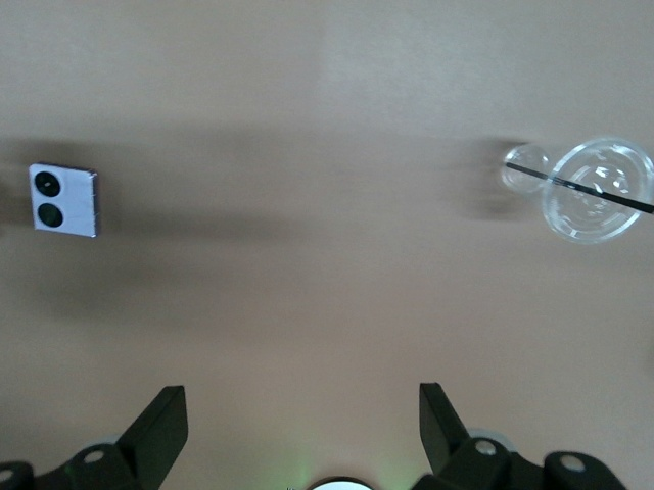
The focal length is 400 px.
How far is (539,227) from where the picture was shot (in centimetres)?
51.3

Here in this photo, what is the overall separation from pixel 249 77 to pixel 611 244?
50.9 cm

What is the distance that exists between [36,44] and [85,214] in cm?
19.6

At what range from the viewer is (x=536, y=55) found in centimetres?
44.2

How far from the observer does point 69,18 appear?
43.0 cm

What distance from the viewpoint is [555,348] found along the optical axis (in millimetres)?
577

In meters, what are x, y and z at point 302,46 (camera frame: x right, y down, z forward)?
(-0.030, -0.224, 0.440)

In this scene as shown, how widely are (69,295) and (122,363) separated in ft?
0.411

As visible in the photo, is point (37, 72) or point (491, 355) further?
point (491, 355)

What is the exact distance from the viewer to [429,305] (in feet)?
1.811

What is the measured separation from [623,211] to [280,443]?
570 millimetres

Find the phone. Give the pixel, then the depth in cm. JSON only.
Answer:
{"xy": [63, 200], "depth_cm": 48.6}

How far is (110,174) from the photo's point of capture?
0.489 meters

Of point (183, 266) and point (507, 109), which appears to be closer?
point (507, 109)

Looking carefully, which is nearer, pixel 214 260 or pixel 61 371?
pixel 214 260

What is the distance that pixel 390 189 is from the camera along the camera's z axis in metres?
0.495

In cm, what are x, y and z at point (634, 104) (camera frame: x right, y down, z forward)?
(35.8, -16.7, 46.0)

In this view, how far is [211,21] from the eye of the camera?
1.414 feet
